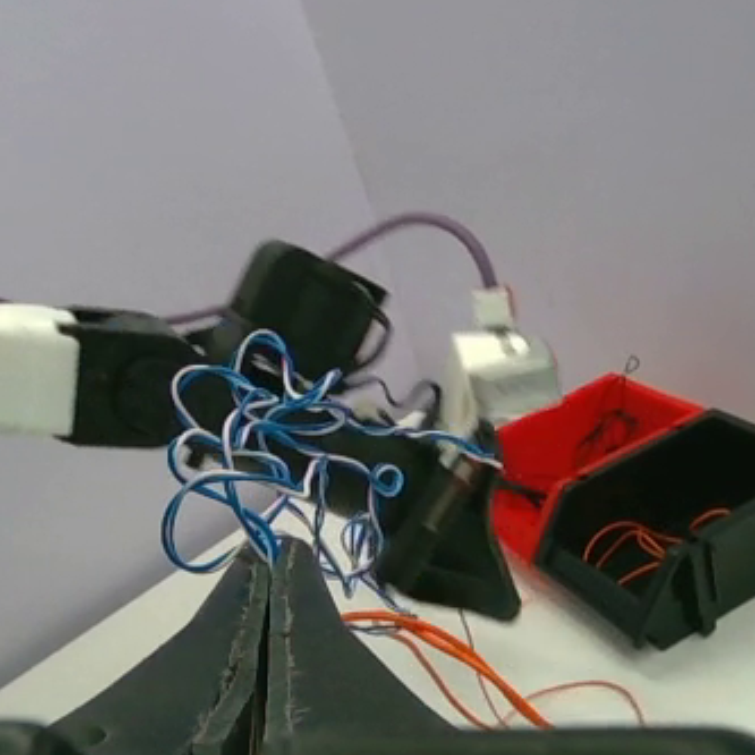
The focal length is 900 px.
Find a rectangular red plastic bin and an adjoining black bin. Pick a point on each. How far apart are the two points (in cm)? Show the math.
Rectangular red plastic bin: pixel (613, 411), depth ≈ 77.4 cm
Adjoining black bin: pixel (719, 472), depth ≈ 67.5 cm
Difference across the image ≈ 7.0 cm
Depth difference = 77.4 - 67.5 = 9.9 cm
Total distance = √(difference across the image² + depth difference²) = √(7.0² + 9.9²) = 12.1 cm
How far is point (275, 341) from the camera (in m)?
0.44
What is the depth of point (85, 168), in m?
0.80
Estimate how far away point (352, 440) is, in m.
0.46
